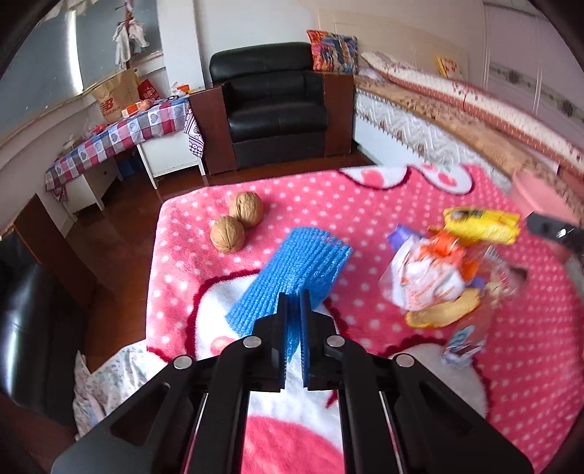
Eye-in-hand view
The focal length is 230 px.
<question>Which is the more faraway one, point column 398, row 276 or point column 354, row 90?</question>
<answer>That's point column 354, row 90.</answer>
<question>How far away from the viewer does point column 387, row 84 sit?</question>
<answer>Maybe 101.9 cm.</answer>
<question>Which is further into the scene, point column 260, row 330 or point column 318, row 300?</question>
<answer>Probably point column 318, row 300.</answer>
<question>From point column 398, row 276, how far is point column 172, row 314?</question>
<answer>About 17.5 cm apart.</answer>
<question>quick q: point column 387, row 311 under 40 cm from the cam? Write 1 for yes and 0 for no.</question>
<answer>1</answer>
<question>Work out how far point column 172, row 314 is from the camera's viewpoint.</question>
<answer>About 15.5 cm from the camera.</answer>
